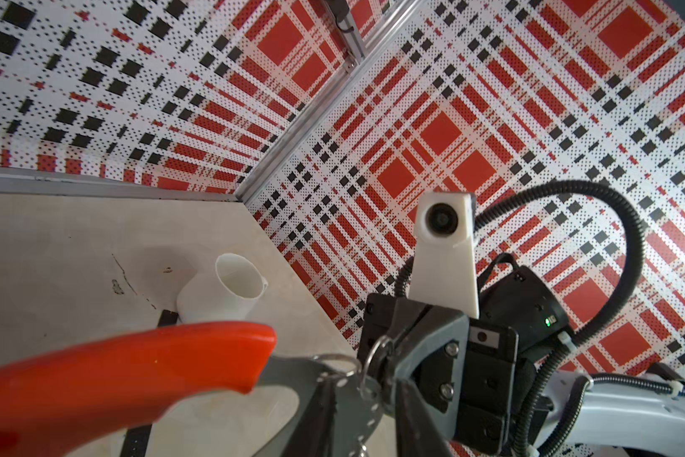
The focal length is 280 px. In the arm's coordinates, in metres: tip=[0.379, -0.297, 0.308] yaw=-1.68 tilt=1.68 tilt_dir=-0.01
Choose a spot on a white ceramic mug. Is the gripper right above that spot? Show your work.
White ceramic mug: at (237, 279)
Where the gripper would land: below the picture
Gap right in the picture ≈ -0.055 m
Gap up in the picture ≈ 0.328 m
Picture right, in the arm's axes = (cos(yaw), sin(yaw)) = (cos(-1.68), sin(-1.68)) = (-0.109, -0.994)
Picture up, in the arm's axes = (-sin(yaw), cos(yaw)) = (0.994, -0.109)
Move = gap right × picture right + gap up × picture up = -0.055 × (-0.109, -0.994) + 0.328 × (0.994, -0.109) = (0.332, 0.019) m
Goal = tip + move = (0.379, -0.297) + (0.332, 0.019) = (0.711, -0.278) m
Distance to move = √(0.332² + 0.019²) = 0.333 m
Lined up (within 0.02 m)? 0.333 ≥ 0.02, so no
